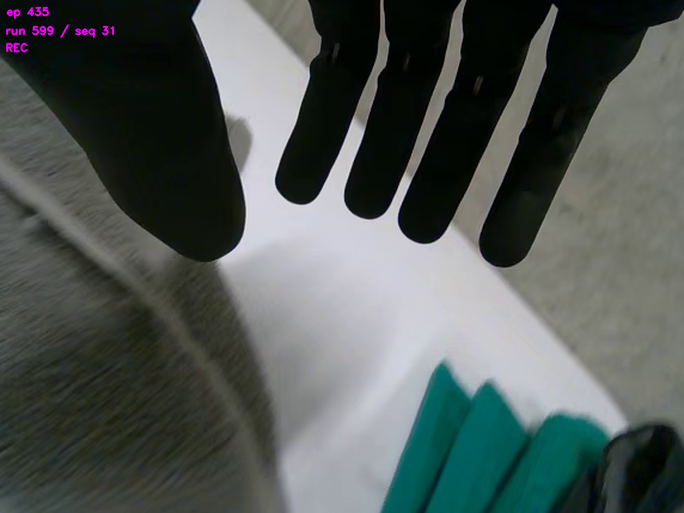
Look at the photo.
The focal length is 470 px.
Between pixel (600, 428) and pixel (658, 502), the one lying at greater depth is pixel (600, 428).
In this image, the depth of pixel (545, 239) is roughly 536 millimetres.
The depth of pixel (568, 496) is 244 millimetres.
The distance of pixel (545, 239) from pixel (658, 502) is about 343 millimetres.
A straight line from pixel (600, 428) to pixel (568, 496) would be 119 millimetres long.
